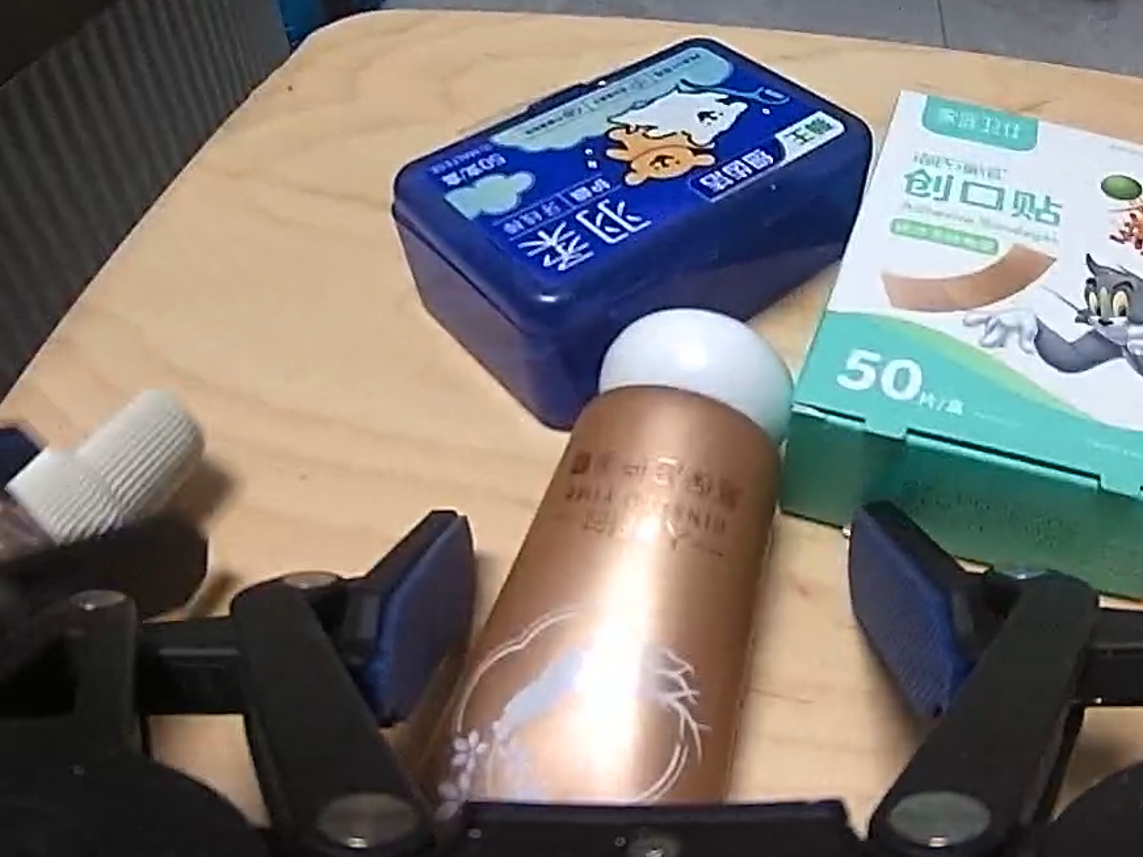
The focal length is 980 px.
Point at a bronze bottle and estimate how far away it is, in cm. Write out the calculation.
Pixel: (633, 566)
Opposite edges: (520, 549), (764, 589)
Size in the image = √((764 - 520)² + (589 - 549)²) = 247 px
Actual size ≈ 3.4 cm
Depth = focal length × actual size / size in the image = 980 × 3.4 / 247 = 13.5 cm
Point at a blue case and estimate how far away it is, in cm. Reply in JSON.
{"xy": [633, 194], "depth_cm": 17.1}
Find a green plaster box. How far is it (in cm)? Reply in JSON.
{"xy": [1015, 326], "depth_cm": 14.7}
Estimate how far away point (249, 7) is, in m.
0.448
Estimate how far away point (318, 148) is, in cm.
24.0
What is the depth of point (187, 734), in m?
0.125
